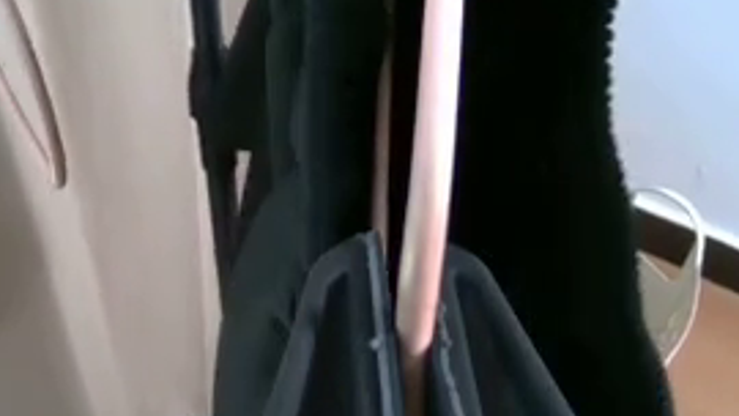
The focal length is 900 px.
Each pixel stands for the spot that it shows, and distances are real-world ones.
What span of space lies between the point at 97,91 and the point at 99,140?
2.07 inches

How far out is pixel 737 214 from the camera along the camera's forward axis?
5.433ft

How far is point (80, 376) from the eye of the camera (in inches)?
38.40

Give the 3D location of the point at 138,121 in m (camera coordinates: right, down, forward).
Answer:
(-0.229, -0.084, 0.874)

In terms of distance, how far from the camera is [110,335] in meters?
0.984

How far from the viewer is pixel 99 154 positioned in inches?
33.69

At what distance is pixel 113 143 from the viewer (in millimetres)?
862

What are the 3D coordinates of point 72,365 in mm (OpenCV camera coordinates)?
(-331, 174, 953)

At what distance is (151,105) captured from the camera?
0.877 meters

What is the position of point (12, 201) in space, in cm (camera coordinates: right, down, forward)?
(-32.7, -0.6, 79.5)

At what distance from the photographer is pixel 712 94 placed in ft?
5.164

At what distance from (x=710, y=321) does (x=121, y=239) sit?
1.117 meters

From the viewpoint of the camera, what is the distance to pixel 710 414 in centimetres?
143.3

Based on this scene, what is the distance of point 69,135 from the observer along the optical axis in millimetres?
817
